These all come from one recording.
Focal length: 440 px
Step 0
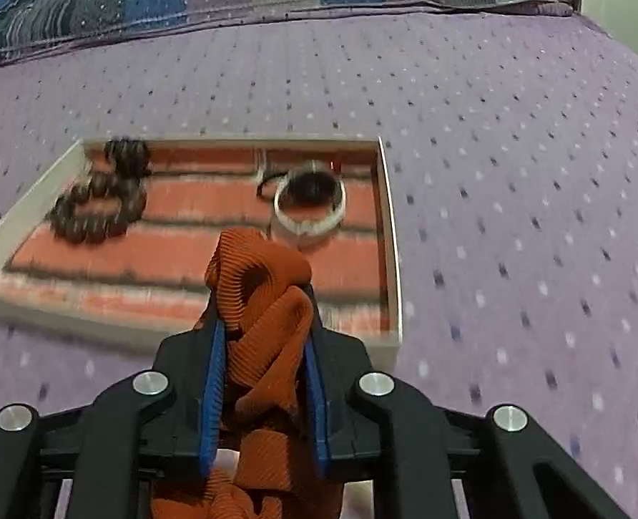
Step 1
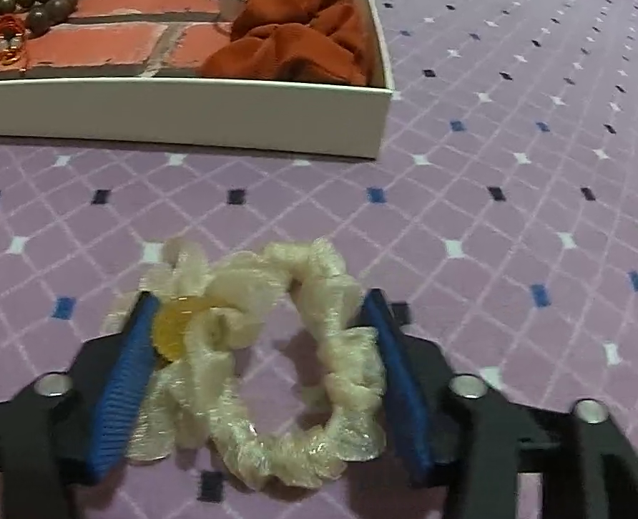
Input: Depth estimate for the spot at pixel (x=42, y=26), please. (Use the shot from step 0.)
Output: approximately 0.900 m
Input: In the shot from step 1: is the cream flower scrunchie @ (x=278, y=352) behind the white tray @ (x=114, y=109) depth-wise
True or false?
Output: false
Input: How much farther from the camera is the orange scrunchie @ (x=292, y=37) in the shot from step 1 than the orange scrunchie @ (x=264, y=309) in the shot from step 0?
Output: 0.068 m
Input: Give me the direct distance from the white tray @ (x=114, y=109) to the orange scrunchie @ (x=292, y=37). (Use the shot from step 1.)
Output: approximately 0.082 m
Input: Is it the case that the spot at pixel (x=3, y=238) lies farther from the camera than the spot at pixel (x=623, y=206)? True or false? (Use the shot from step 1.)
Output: false
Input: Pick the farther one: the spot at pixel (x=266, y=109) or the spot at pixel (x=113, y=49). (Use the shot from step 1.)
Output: the spot at pixel (x=113, y=49)
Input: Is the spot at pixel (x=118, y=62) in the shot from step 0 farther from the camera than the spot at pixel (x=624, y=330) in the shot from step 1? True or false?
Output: true
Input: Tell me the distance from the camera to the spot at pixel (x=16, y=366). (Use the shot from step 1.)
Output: approximately 0.110 m
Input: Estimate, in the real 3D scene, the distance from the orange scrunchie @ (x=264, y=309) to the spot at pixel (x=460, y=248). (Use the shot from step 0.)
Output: approximately 0.277 m
